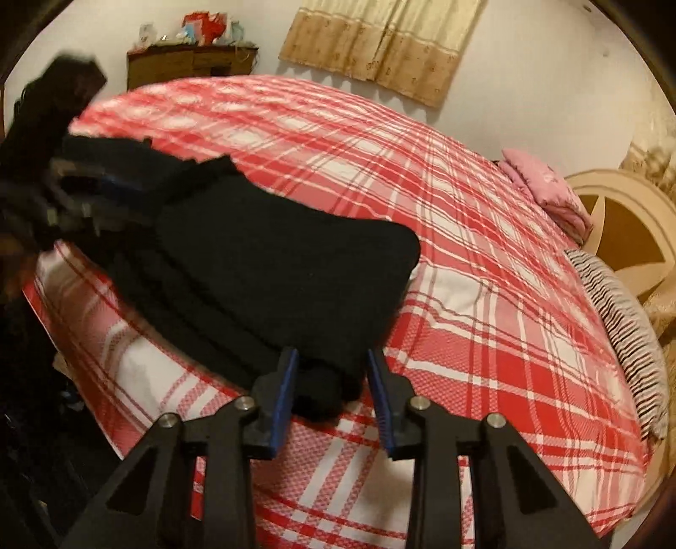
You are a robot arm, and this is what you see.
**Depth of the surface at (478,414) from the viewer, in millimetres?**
124 mm

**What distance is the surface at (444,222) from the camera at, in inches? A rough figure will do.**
13 in

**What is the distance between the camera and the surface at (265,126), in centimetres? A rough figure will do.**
38 cm

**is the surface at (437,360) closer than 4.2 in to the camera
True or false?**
false

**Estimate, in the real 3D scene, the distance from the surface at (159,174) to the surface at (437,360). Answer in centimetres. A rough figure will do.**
28 cm

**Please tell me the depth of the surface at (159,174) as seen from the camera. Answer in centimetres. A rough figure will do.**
19 cm

